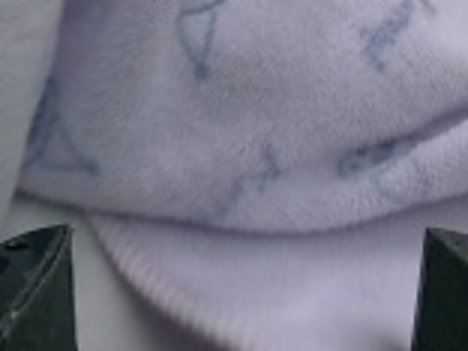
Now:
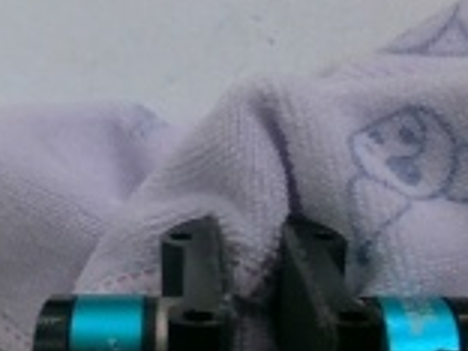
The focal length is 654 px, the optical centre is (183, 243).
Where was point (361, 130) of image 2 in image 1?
out of view
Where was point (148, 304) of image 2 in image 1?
on the gripper
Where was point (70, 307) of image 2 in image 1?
on the gripper
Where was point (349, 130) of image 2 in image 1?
out of view
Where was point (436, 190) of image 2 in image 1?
out of view
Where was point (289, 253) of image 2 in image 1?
on the gripper
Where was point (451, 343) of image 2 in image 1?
on the gripper
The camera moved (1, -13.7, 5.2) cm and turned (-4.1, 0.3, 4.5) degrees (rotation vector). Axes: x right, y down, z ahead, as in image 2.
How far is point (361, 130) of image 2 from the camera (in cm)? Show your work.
Same point in image 1: out of view, so can't triangulate
Estimated depth ≈ 11.4 cm
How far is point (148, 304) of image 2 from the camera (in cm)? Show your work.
Same point in image 1: it moves with the camera, so can't triangulate
Estimated depth ≈ 8.4 cm
